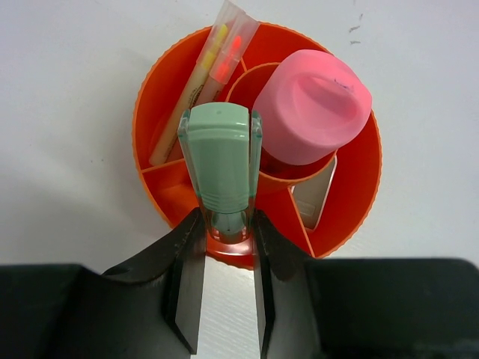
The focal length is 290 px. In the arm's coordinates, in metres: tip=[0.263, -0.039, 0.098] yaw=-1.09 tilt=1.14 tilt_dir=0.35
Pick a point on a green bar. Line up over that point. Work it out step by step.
Green bar: pixel (218, 153)
Spot straight below the gripper: (229, 216)
Error right in the picture ≈ -0.016 m
Error up in the picture ≈ 0.014 m
Picture right, in the arm's axes = (cos(yaw), sin(yaw)) = (cos(-1.09), sin(-1.09)) = (0.462, -0.887)
Picture up, in the arm's axes = (-sin(yaw), cos(yaw)) = (0.887, 0.462)
Move = error right · picture right + error up · picture up = -0.016 · (0.462, -0.887) + 0.014 · (0.887, 0.462) = (0.005, 0.021) m
Goal = tip + move = (0.263, -0.039) + (0.005, 0.021) = (0.268, -0.018) m
Length of the move = √(0.005² + 0.021²) = 0.022 m
Lined up before the move (within 0.02 m)? 0.022 ≥ 0.02, so no
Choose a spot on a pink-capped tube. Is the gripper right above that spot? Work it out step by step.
Pink-capped tube: pixel (310, 105)
Spot straight below the gripper: (229, 216)
Error right in the picture ≈ 0.018 m
Error up in the picture ≈ 0.035 m
Picture right, in the arm's axes = (cos(yaw), sin(yaw)) = (cos(-1.09), sin(-1.09)) = (0.462, -0.887)
Picture up, in the arm's axes = (-sin(yaw), cos(yaw)) = (0.887, 0.462)
Move = error right · picture right + error up · picture up = 0.018 · (0.462, -0.887) + 0.035 · (0.887, 0.462) = (0.039, 0.000) m
Goal = tip + move = (0.263, -0.039) + (0.039, 0.000) = (0.302, -0.039) m
Length of the move = √(0.039² + 0.000²) = 0.039 m
Lined up (within 0.02 m)? 0.039 ≥ 0.02, so no
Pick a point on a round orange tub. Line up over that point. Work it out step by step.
Round orange tub: pixel (352, 210)
Spot straight below the gripper: (229, 216)
Error right in the picture ≈ 0.082 m
Error up in the picture ≈ 0.007 m
Picture right, in the arm's axes = (cos(yaw), sin(yaw)) = (cos(-1.09), sin(-1.09)) = (0.462, -0.887)
Picture up, in the arm's axes = (-sin(yaw), cos(yaw)) = (0.887, 0.462)
Move = error right · picture right + error up · picture up = 0.082 · (0.462, -0.887) + 0.007 · (0.887, 0.462) = (0.044, -0.070) m
Goal = tip + move = (0.263, -0.039) + (0.044, -0.070) = (0.307, -0.109) m
Length of the move = √(0.044² + (-0.070)²) = 0.083 m
Lined up before the move (within 0.02 m)? 0.083 ≥ 0.02, so no
